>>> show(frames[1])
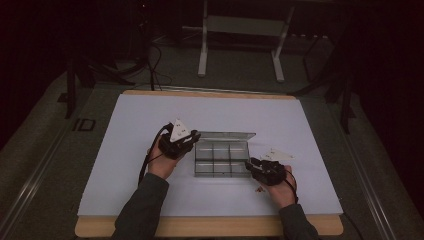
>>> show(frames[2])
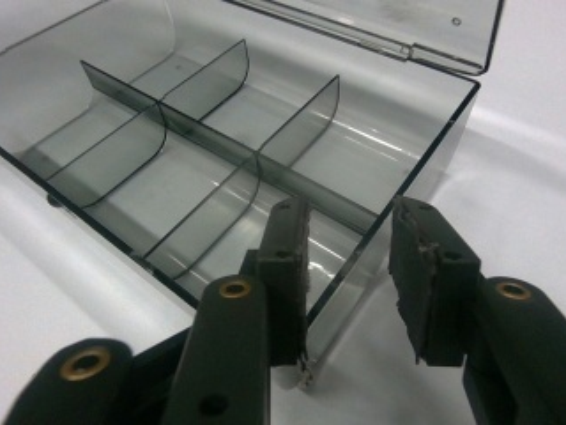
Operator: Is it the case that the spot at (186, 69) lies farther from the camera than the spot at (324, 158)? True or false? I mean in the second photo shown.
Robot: true
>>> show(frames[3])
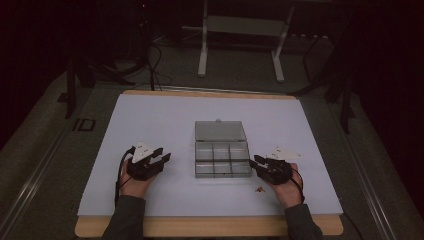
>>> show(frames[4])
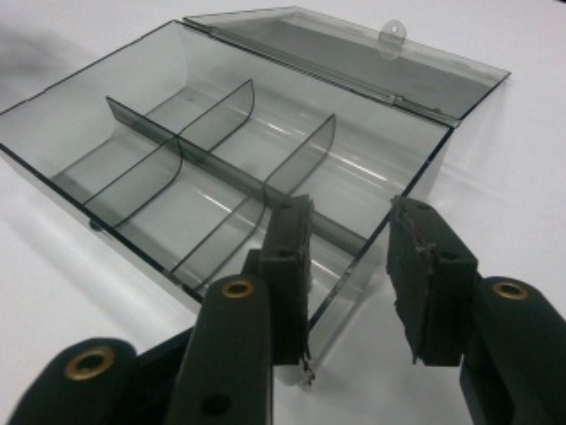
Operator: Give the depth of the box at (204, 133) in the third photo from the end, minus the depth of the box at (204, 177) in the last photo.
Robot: -4.0 centimetres
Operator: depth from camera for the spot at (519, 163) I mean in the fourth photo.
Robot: 20.4 centimetres
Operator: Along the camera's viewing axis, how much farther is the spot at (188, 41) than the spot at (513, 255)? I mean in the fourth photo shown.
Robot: 7.1 centimetres
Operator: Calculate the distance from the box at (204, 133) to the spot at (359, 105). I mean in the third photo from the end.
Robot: 7.4 centimetres
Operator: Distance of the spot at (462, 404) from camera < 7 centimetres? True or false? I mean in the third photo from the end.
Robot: false
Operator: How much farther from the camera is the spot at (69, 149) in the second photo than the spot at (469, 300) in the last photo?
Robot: 13.0 centimetres
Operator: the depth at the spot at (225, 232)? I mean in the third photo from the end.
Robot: 15.9 centimetres
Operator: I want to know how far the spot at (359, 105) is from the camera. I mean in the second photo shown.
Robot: 18.2 centimetres
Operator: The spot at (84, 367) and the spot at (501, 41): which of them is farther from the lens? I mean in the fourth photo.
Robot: the spot at (501, 41)
